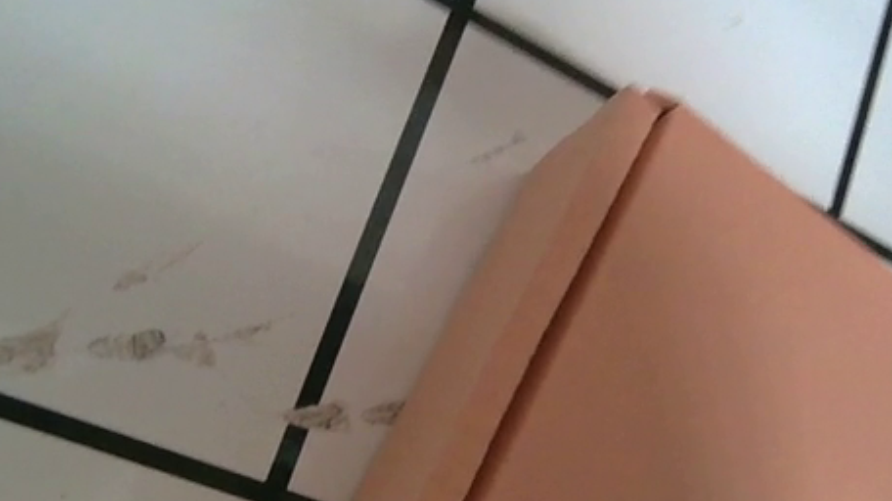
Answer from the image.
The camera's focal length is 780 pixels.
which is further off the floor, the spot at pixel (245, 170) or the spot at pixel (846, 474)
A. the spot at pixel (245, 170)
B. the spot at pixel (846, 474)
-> B
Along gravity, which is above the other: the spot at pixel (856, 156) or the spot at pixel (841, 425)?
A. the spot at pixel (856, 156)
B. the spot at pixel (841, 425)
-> B
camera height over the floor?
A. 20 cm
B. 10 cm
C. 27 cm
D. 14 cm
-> D
